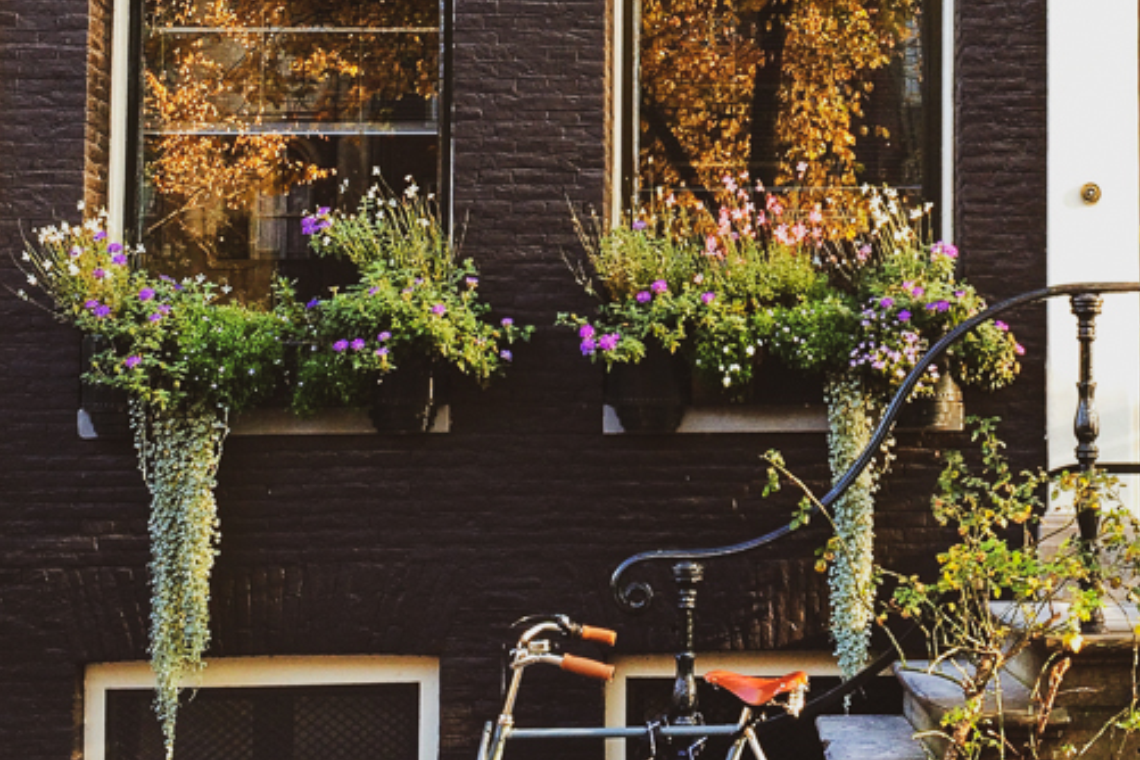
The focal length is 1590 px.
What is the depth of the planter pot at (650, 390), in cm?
586.3
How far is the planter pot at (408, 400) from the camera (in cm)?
578.9
